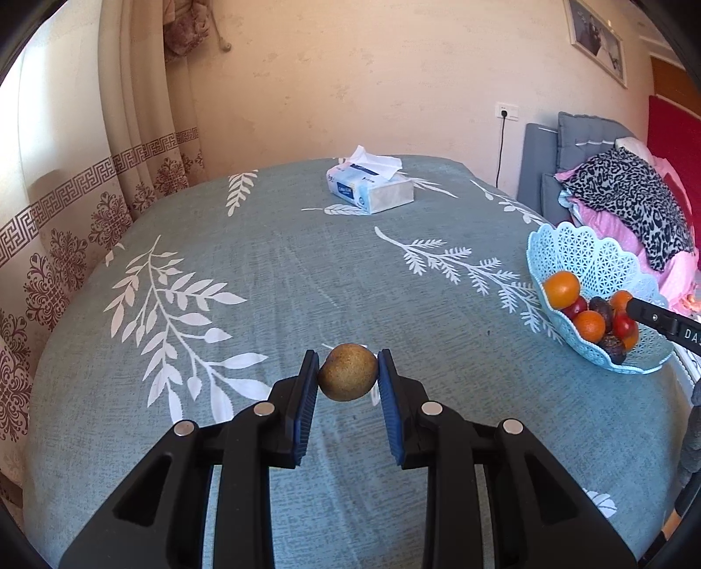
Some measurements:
Comparing the surface at x=395, y=405 and the surface at x=531, y=92, the more distant object is the surface at x=531, y=92.
From the viewpoint of this photo, the surface at x=543, y=277 is twenty-four centimetres away.
Of the surface at x=284, y=219 and the surface at x=542, y=279, the one nearer the lens is the surface at x=542, y=279.
From the viewpoint of this photo, the surface at x=525, y=98 is ninety-eight centimetres away.
In this image, the depth of the surface at x=436, y=229 is roughly thirty-five centimetres.
The distance from the surface at x=542, y=279 to the surface at x=395, y=405 is twenty-six centimetres.
